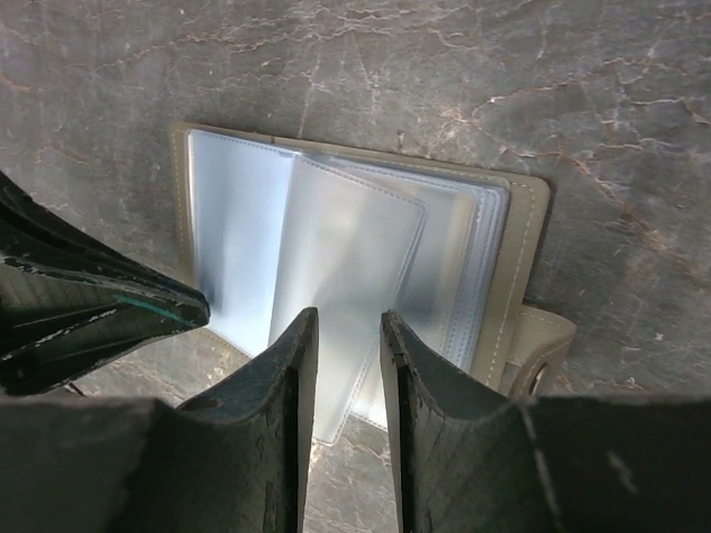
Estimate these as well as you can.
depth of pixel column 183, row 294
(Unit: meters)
0.193
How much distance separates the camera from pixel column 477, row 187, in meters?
0.140
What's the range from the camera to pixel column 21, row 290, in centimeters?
15.9
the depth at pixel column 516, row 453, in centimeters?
3.8
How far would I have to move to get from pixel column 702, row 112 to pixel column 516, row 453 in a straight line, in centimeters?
12.1
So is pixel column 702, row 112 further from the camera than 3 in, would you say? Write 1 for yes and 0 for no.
1
